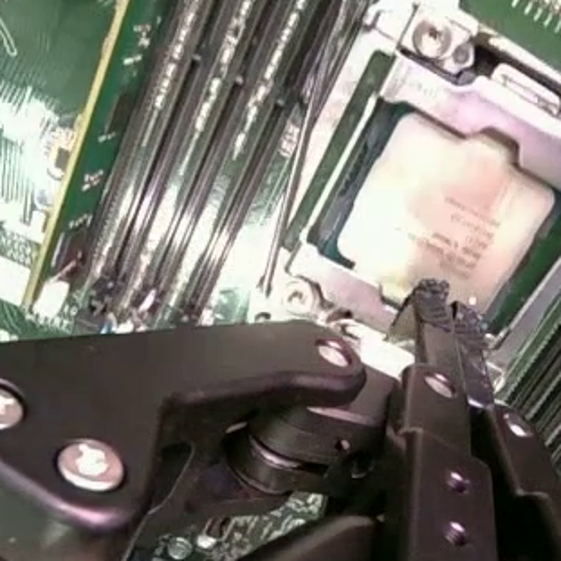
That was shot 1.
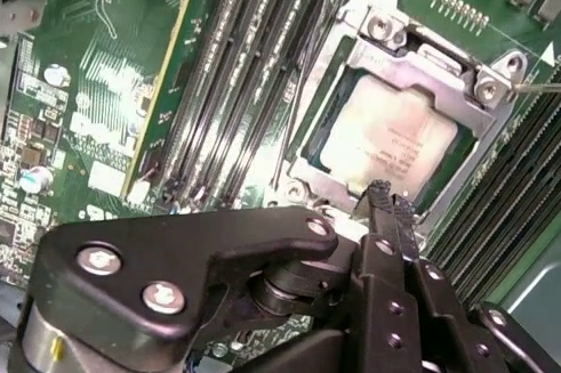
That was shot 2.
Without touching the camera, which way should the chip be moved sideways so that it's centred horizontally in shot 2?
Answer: left
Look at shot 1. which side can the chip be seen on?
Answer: right
